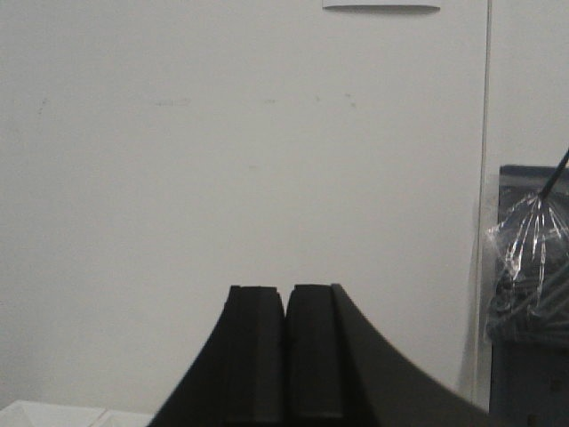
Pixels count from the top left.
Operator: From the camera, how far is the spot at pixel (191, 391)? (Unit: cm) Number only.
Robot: 7.2
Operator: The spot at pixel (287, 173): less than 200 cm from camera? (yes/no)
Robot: yes
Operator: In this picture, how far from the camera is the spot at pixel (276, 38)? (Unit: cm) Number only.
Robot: 78.2
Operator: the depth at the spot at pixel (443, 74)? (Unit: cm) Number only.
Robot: 76.4
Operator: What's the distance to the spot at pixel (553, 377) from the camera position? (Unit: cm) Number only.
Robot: 70.6
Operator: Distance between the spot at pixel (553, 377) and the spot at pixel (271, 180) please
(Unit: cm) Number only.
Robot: 56.1
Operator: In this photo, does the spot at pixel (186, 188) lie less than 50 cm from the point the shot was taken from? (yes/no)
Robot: no
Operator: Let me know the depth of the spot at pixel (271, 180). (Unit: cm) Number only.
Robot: 77.8
